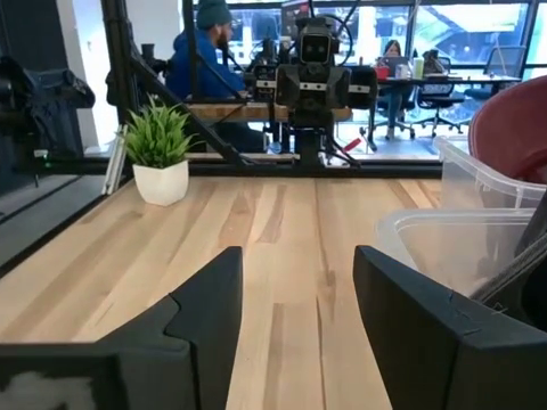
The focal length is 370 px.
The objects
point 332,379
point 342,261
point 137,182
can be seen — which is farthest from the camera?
point 137,182

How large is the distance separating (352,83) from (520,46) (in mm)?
3753

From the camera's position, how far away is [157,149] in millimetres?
588

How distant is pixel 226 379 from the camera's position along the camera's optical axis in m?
0.083

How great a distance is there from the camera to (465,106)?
3.497m

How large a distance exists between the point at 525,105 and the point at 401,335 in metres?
0.388

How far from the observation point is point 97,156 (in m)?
0.818

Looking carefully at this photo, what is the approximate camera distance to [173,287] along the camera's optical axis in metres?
0.402

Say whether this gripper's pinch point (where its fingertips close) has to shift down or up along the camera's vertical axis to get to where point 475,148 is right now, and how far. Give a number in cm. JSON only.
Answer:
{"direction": "up", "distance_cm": 7.4}

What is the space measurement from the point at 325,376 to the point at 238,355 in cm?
7.3

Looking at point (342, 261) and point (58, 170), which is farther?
point (58, 170)

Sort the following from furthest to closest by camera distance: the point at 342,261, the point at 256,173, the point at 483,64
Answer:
the point at 483,64, the point at 256,173, the point at 342,261

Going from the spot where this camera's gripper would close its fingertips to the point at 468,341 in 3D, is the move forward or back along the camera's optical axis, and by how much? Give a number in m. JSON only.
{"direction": "back", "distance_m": 0.052}

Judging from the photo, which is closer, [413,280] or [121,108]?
[413,280]

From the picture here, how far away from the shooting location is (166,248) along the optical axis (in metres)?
0.484

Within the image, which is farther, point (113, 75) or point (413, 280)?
point (113, 75)

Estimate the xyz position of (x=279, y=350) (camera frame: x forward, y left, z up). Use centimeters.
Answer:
(31.5, -0.5, -12.4)

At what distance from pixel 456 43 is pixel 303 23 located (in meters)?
3.579

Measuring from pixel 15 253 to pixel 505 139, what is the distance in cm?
59.0

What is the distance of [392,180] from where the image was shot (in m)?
0.724

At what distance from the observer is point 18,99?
0.731 metres

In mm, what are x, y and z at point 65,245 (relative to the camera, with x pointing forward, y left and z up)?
(493, 282, -55)

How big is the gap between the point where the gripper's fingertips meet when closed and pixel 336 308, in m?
0.277

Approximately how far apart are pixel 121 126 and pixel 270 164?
12.27 inches

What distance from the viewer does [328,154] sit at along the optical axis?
743 mm

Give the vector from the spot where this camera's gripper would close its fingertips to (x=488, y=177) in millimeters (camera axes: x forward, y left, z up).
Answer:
(186, -163, 41)

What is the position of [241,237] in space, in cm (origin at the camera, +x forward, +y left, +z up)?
(50.9, 4.5, -4.5)
